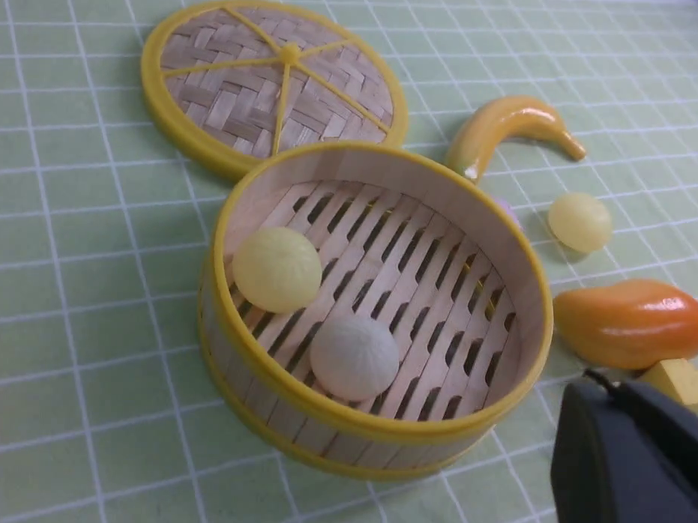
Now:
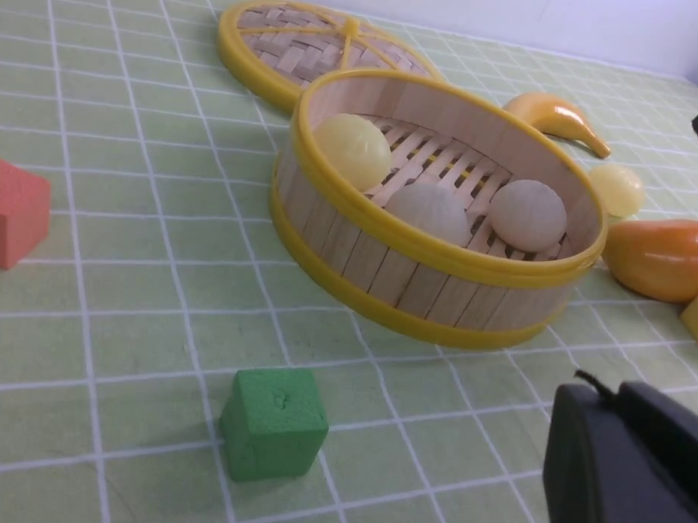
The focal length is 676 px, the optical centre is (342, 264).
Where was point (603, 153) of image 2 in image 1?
[577, 155]
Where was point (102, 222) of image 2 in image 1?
[11, 393]
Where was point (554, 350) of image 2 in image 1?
[494, 460]
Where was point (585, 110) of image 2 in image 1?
[566, 89]
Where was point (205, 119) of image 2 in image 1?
[126, 209]
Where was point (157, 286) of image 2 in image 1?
[70, 470]
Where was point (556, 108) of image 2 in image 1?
[526, 110]
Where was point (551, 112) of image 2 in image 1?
[519, 118]
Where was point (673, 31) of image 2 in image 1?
out of view
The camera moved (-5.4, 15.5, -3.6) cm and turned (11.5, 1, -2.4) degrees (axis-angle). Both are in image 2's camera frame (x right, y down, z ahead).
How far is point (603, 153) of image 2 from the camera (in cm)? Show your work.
Same point in image 1: (577, 155)
Lens distortion: small
Without the rotation = (577, 155) rotated by (-11.5, -1, 2.4) degrees = (563, 301)
Disparity in y = 301 − 153 = 148 px
Pixels from centre = 301 − 264 = 37 px
Depth = (focal length × move down − pixels from centre × move ahead) / disparity = (676 × 15.5 − 37 × (-3.6)) / 148 = (10478 − (-133.2)) / 148 = 10611.2 / 148 = 71.7 cm
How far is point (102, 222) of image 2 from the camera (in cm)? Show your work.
Same point in image 1: (11, 393)
Lens distortion: small
Without the rotation = (11, 393) rotated by (-11.5, -1, 2.4) degrees = (-33, 527)
Disparity in y = 527 − 222 = 305 px
Pixels from centre = 527 − 264 = 263 px
Depth = (focal length × move down − pixels from centre × move ahead) / disparity = (676 × 15.5 − 263 × (-3.6)) / 305 = (10478 − (-946.8)) / 305 = 11424.8 / 305 = 37.5 cm
